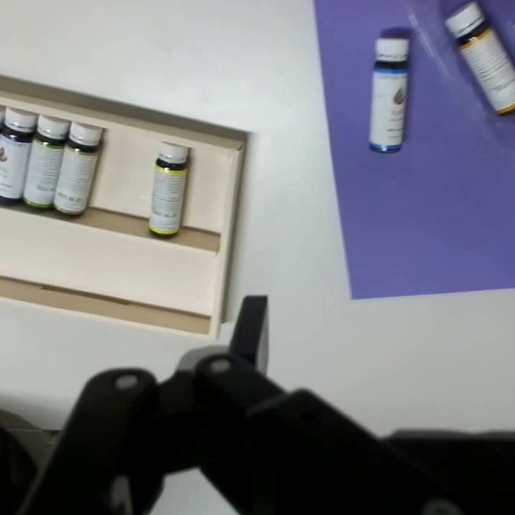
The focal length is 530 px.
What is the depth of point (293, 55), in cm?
38.6
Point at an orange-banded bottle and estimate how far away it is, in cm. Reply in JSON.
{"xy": [493, 68], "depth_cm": 36.0}
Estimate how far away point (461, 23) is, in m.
0.35
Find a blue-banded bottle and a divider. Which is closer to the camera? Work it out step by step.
Blue-banded bottle: pixel (389, 104), depth ≈ 37.4 cm
Divider: pixel (124, 222), depth ≈ 44.2 cm
Comparison: 37.4 < 44.2
Answer: blue-banded bottle
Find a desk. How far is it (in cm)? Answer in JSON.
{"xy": [289, 170], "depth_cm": 42.5}
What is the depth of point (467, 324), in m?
0.48
